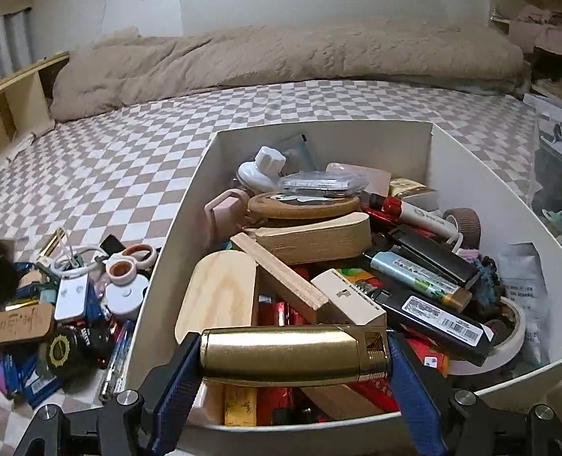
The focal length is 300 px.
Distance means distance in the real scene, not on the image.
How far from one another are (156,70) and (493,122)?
43.20 inches

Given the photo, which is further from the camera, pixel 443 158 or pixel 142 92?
pixel 142 92

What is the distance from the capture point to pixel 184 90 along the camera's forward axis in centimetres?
93.1

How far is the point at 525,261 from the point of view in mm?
156

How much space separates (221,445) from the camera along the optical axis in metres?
0.108

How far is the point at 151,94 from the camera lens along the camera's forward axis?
929 millimetres

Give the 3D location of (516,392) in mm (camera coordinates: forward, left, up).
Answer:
(95, -114, -76)

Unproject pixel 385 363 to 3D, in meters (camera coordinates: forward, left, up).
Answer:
(0.096, -0.038, -0.048)

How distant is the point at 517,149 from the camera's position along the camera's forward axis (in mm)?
506

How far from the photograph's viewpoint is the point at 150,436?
2.28 inches

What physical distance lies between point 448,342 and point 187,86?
1.055m

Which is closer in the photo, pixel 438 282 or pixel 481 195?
pixel 438 282

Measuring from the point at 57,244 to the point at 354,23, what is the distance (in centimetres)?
109.3

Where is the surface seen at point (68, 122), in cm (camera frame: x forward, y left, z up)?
(91.9, 83.7, 44.4)

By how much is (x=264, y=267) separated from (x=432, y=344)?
0.372 ft

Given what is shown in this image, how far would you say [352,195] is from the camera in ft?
0.824

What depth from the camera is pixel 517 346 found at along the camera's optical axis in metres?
0.132

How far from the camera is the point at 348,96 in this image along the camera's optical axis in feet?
2.514

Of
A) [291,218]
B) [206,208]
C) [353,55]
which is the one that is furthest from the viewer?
[353,55]

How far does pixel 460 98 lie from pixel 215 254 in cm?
93.8

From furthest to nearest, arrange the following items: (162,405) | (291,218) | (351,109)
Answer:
(351,109)
(291,218)
(162,405)

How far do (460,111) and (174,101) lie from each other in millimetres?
866

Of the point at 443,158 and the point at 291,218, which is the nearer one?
the point at 291,218
